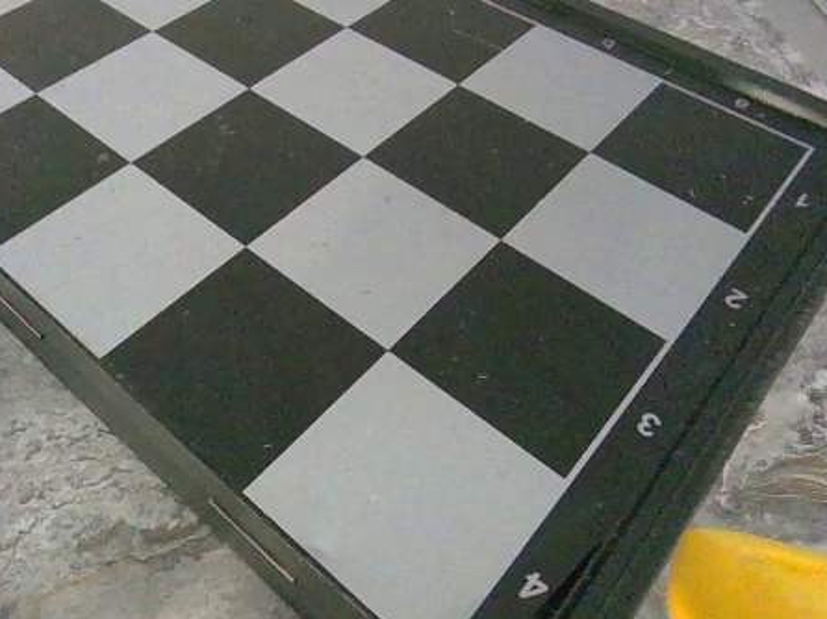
How much lateral travel brings the tool tip in line with the checkerboard at (425, 260)?
0.024 m right
Vertical misalignment, gripper frame, to the checkerboard at (425, 260): how much and which way?
0.012 m up
